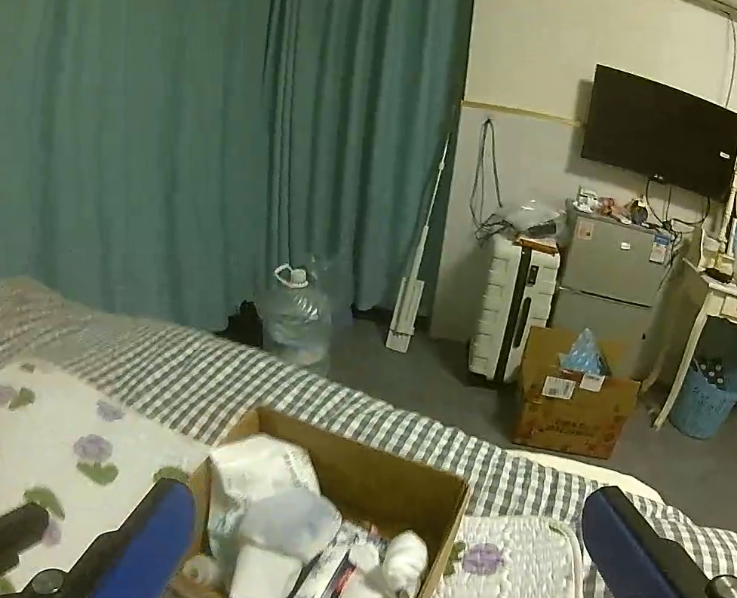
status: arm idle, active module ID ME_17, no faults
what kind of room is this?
a bedroom
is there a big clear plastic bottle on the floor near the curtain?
Yes, a large clear bottle with a handle is standing there.
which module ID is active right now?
The active module ID is ME_17.
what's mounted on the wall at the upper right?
a flat-screen TV
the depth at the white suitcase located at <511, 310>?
approximately 1.76 m
